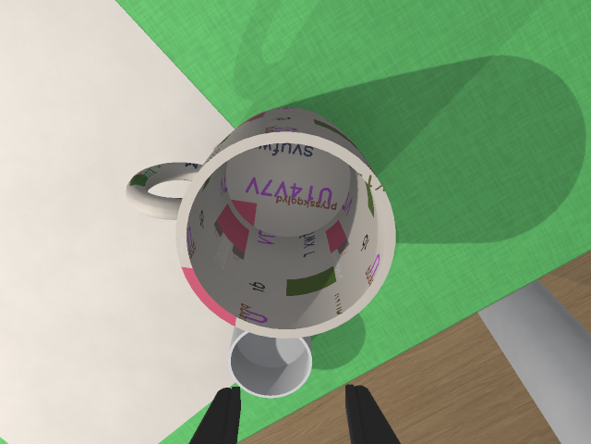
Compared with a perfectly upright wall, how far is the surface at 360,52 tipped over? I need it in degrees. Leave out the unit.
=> 90
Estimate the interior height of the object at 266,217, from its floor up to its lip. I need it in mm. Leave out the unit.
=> 106
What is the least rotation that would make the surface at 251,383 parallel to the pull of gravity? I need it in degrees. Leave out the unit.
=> 0
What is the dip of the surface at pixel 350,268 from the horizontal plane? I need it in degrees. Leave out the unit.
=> 88
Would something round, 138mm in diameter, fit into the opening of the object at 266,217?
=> no
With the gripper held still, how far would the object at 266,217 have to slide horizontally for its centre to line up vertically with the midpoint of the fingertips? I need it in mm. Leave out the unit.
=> 15
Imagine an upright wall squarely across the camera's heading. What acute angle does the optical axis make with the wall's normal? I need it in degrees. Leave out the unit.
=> 71
